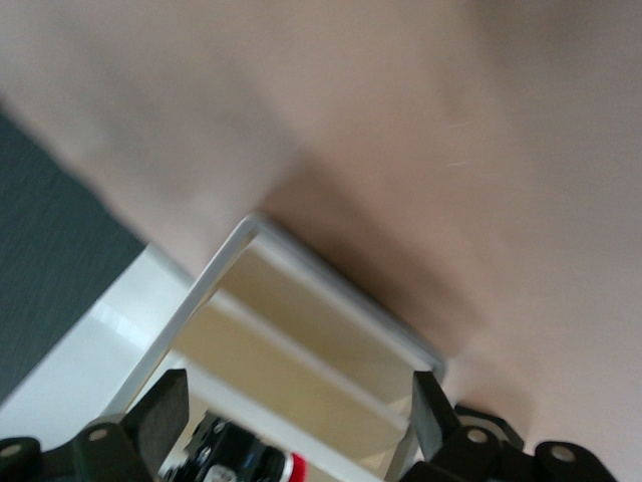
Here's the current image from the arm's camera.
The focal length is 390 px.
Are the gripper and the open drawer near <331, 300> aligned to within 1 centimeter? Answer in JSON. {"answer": false}
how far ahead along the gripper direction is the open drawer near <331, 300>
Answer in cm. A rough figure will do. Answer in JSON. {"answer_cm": 25}
